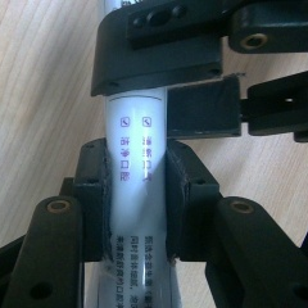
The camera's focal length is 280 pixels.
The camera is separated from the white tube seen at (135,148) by 75 millimeters.
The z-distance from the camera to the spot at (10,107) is 163 millimeters.
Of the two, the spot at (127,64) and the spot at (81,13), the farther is the spot at (81,13).
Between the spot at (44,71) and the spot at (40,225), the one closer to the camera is the spot at (40,225).
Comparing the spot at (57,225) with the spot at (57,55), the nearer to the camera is the spot at (57,225).
